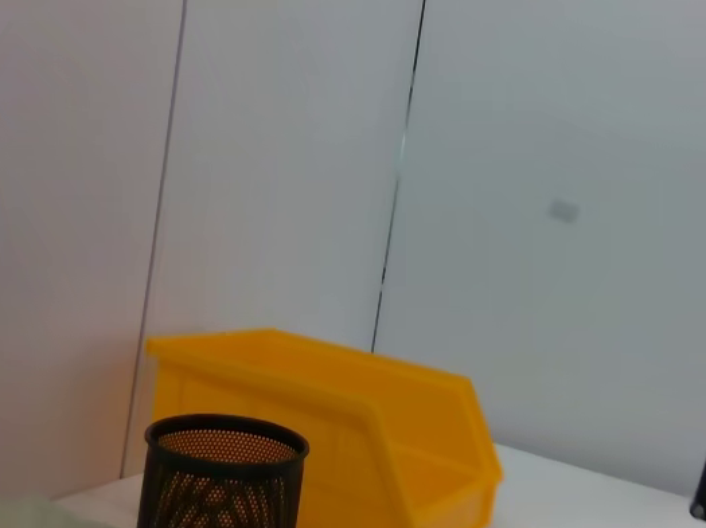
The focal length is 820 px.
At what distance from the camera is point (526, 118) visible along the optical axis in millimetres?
911

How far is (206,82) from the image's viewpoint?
637 mm

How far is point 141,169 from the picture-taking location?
1.934 feet

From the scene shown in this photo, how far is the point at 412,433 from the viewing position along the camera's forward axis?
597 millimetres

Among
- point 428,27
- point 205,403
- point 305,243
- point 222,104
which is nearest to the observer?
point 205,403

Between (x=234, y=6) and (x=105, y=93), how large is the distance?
0.519ft

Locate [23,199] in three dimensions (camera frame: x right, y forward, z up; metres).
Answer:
(-0.201, 0.504, 0.040)

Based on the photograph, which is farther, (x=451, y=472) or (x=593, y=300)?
(x=593, y=300)

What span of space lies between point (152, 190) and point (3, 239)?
0.427 feet

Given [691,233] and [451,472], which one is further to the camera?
[691,233]

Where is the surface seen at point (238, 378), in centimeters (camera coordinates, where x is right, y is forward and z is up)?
(-7.2, 52.0, -7.2)

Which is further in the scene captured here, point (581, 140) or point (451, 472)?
point (581, 140)

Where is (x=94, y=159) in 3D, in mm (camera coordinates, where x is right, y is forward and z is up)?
(-172, 549, 70)

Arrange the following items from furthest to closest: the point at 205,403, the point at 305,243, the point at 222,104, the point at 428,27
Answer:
the point at 428,27 → the point at 305,243 → the point at 222,104 → the point at 205,403

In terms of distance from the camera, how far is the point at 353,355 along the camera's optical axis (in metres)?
0.633

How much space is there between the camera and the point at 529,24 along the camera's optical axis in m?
0.909

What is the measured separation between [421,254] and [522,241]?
0.118 metres

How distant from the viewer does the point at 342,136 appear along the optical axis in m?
0.839

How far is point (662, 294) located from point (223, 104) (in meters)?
0.496

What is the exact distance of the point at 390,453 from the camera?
0.461m

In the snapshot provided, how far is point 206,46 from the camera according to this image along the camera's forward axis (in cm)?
63.1

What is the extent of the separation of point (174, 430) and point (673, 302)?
1.958ft

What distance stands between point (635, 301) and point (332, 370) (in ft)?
1.280
